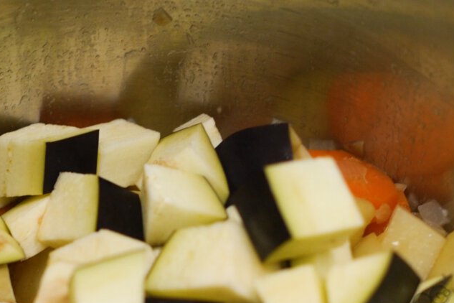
Query: Say the depth of the diced eggplant cube @ (88, 210). I need it in mm. Just the number.
Result: 204
Query: What is the true 3D distance from the eggplant @ (67, 266) to the diced eggplant cube @ (88, 210)? I need it in mm. Just the number.
Result: 18
